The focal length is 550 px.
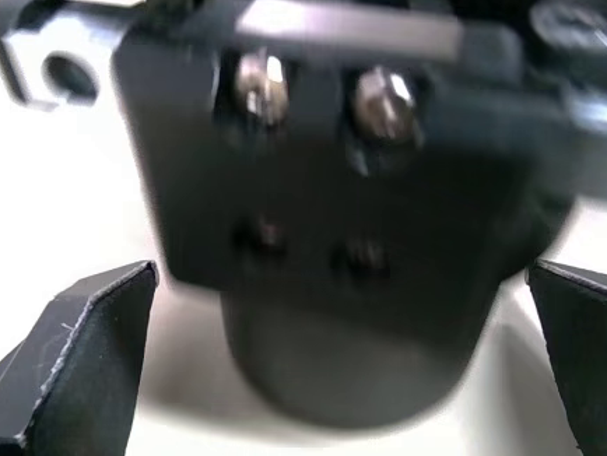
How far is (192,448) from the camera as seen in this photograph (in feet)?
0.286

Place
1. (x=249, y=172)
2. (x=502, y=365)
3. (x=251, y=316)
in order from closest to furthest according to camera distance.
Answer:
(x=249, y=172), (x=251, y=316), (x=502, y=365)

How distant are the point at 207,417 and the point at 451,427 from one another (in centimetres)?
4.1

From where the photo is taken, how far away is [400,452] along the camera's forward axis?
3.48 inches

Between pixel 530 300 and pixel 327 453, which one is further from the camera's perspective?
pixel 530 300

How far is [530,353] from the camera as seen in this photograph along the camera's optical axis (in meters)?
0.101

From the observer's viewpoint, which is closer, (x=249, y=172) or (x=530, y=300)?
(x=249, y=172)

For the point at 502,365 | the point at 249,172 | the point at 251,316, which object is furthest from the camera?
the point at 502,365

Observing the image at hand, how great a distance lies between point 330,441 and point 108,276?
0.148 feet

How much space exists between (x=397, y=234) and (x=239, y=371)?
0.055 metres

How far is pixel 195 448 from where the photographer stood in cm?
8.7

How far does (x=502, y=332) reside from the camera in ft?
0.341

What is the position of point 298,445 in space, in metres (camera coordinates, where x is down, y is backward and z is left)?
(0.036, -0.089, 0.001)

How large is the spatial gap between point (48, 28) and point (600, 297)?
7.8 cm

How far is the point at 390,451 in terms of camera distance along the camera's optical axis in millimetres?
89

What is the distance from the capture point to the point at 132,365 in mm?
90

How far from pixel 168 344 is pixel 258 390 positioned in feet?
0.064

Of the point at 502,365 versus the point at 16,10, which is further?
the point at 502,365

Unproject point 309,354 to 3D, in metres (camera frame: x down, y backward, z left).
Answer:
(0.017, -0.075, -0.001)

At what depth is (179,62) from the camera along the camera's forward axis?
0.166ft

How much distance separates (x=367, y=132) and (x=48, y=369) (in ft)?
0.148

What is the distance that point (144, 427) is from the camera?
0.089 meters

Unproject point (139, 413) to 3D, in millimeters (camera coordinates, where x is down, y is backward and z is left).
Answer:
(31, -91, 28)
